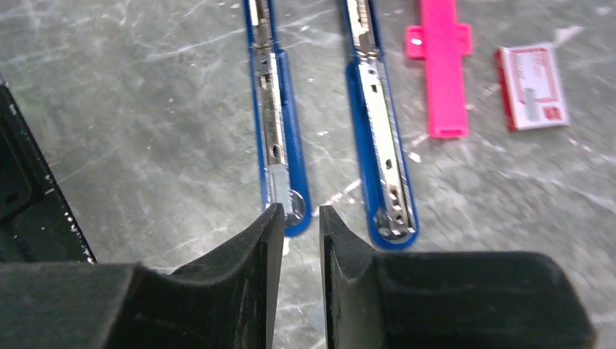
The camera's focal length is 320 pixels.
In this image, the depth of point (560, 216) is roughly 23.1 cm.
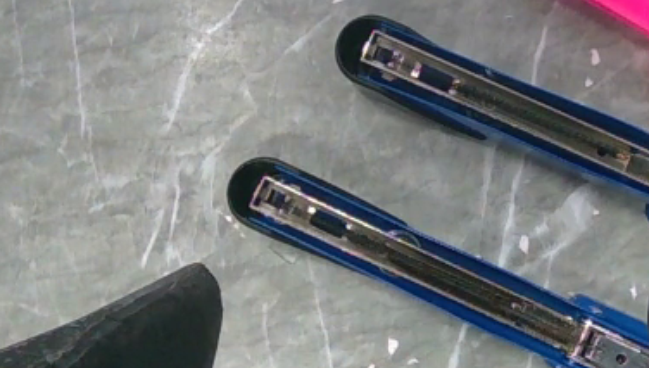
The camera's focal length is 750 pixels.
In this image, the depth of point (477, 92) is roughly 27.6 cm.
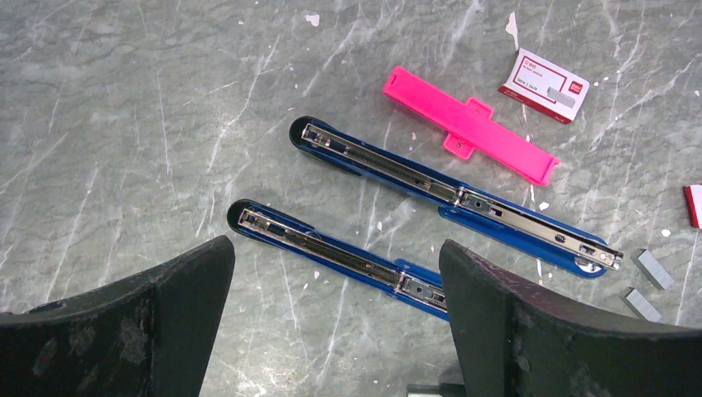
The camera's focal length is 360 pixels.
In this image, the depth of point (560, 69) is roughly 30.5 cm.
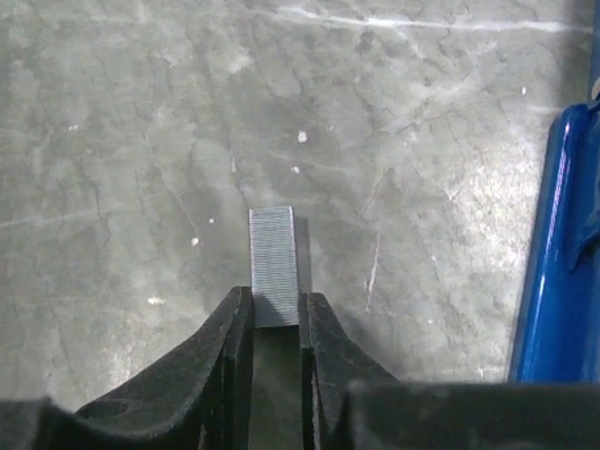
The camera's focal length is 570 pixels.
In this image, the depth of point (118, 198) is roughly 17.1 cm.
